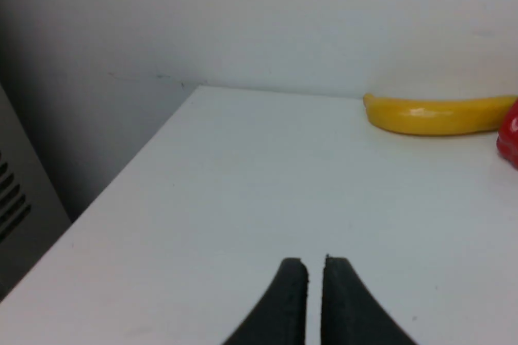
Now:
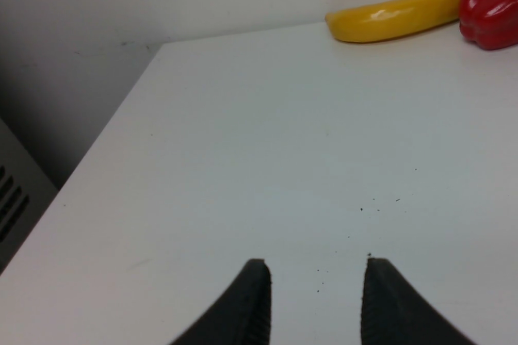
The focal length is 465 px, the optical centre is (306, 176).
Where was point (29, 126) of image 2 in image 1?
[46, 129]
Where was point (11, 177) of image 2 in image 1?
[18, 185]
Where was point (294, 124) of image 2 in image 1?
[318, 206]
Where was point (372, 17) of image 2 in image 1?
[411, 112]
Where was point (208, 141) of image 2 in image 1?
[228, 205]
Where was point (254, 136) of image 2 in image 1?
[275, 211]
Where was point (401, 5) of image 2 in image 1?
[443, 107]
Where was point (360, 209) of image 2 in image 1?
hidden
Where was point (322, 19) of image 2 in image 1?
[360, 97]
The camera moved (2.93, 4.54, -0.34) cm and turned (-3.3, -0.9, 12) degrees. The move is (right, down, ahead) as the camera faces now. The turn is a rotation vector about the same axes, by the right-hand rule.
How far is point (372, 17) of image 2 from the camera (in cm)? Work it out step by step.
In image 1: (411, 112)
Lens distortion: small
Corrected for the turn = (411, 112) rotated by (3.3, 0.9, -12) degrees = (401, 63)
Parallax in y = 63 − 17 = 46 px
Pixels from centre = 63 − 176 = -113 px
Depth = (focal length × move down − pixels from centre × move ahead) / parallax = (465 × 4.54 − (-113) × (-0.34)) / 46 = (2111.1 − 38.42) / 46 = 2072.68 / 46 = 45.1 cm
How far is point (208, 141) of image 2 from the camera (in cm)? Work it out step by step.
In image 1: (228, 205)
Lens distortion: small
Corrected for the turn = (228, 205) rotated by (3.3, 0.9, -12) degrees = (241, 193)
Parallax in y = 193 − 141 = 52 px
Pixels from centre = 193 − 176 = 17 px
Depth = (focal length × move down − pixels from centre × move ahead) / parallax = (465 × 4.54 − 17 × (-0.34)) / 52 = (2111.1 − (-5.78)) / 52 = 2116.88 / 52 = 40.7 cm
